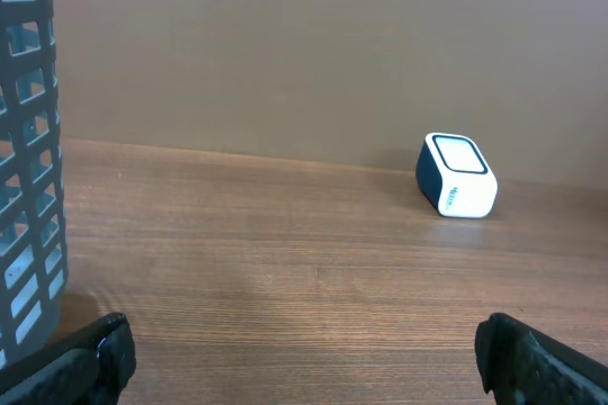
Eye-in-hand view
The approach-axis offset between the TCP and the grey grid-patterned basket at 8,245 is 10.0 centimetres.
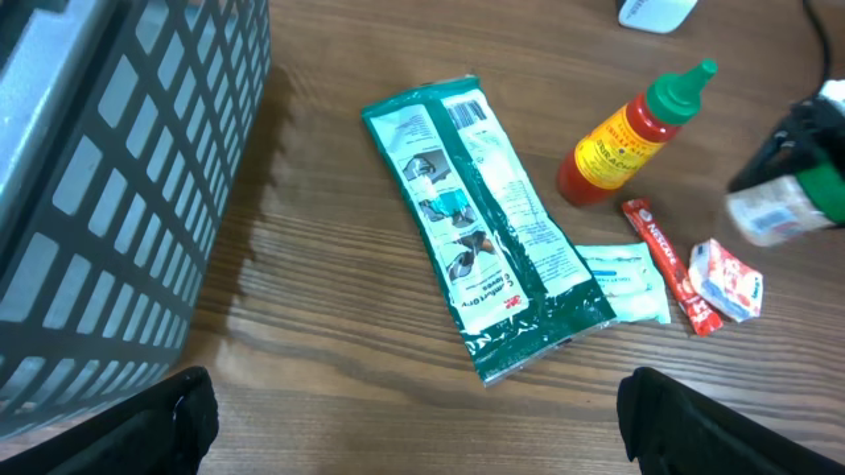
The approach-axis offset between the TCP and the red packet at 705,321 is 27.7 centimetres.
